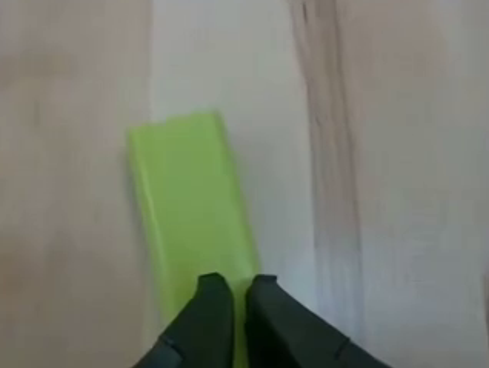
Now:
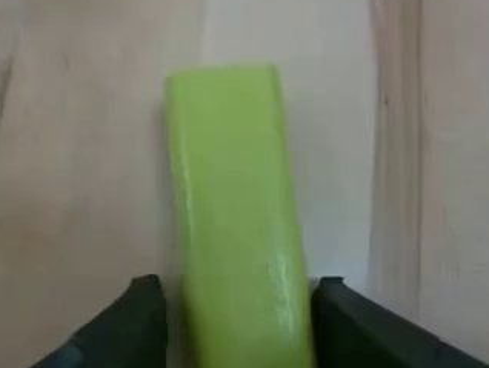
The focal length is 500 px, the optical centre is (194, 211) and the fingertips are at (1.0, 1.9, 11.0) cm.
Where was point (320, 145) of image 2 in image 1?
[264, 169]
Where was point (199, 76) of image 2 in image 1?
[153, 129]
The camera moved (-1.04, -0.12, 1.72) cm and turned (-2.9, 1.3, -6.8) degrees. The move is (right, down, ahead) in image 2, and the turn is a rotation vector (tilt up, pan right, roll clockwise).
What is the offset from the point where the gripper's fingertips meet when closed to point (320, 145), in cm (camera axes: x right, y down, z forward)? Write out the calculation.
Match in image 1: (264, 169)
Lens distortion: small
With the camera's turn undone = (264, 169) rotated by (2.9, -1.3, 6.8) degrees = (259, 152)
Shift in x = 259 − 320 = -61 px
Pixels from centre = 259 − 194 = 65 px
Depth = (focal length × move right − pixels from centre × move ahead) / shift = (500 × (-1.04) − 65 × 1.72) / (-61) = (-520 − 111.8) / (-61) = -631.8 / (-61) = 10.4 cm
Right of the camera = (x − centre x) × depth / focal length = (320 − 194) × 10.4 / 500 = 2.6 cm
Down from the camera = (y − centre y) × depth / focal length = (145 − 211) × 10.4 / 500 = -1.4 cm
From the fingertips = (right, down, depth) − fingertips = (2.6, -1.4, 10.4) − (1.0, 1.9, 11.0) = (1.6, -3.3, -0.6) cm
Between the fingers? no
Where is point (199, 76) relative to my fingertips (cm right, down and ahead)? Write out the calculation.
Match in image 1: (153, 129)
Lens distortion: small
With the camera's turn undone = (153, 129) rotated by (2.9, -1.3, 6.8) degrees = (153, 98)
Shift in x = 153 − 199 = -46 px
Pixels from centre = 153 − 194 = -41 px
Depth = (focal length × move right − pixels from centre × move ahead) / shift = (500 × (-1.04) − (-41) × 1.72) / (-46) = (-520 − (-70.52)) / (-46) = -449.48 / (-46) = 9.8 cm
Right of the camera = (x − centre x) × depth / focal length = (199 − 194) × 9.8 / 500 = 0.1 cm
Down from the camera = (y − centre y) × depth / focal length = (76 − 211) × 9.8 / 500 = -2.6 cm
From the fingertips = (right, down, depth) − fingertips = (0.1, -2.6, 9.8) − (1.0, 1.9, 11.0) = (-0.9, -4.5, -1.2) cm
Between the fingers? no
